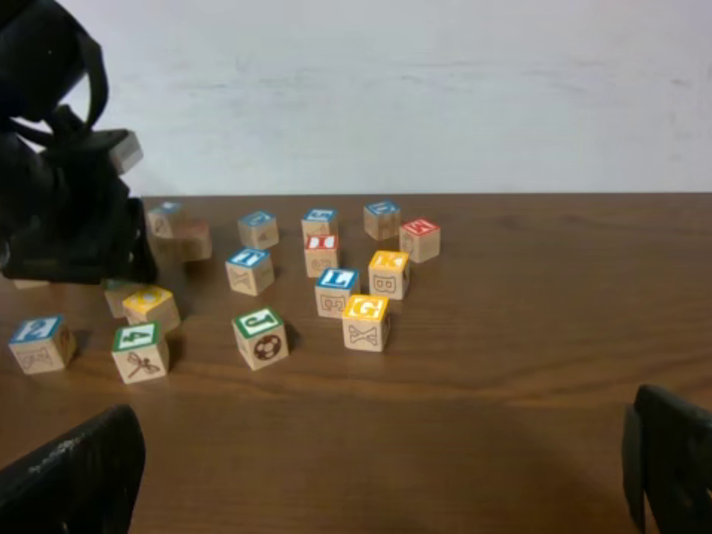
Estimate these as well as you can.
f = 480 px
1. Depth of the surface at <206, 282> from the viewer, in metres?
0.461
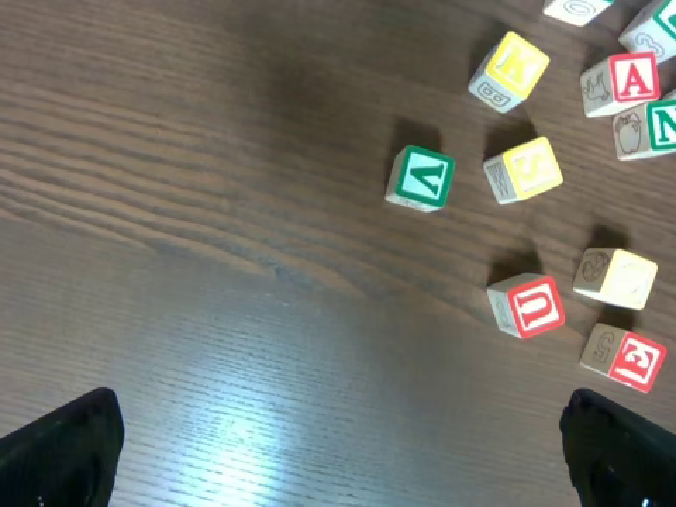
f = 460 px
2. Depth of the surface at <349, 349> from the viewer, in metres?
0.291
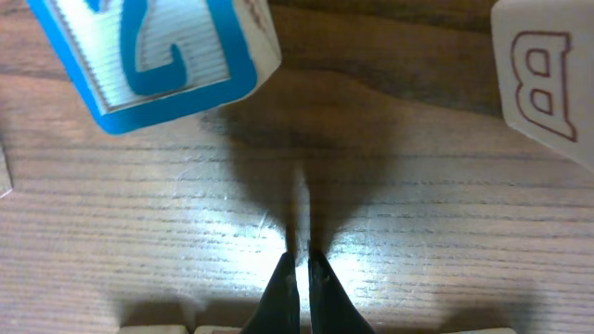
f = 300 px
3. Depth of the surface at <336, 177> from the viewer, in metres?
0.086
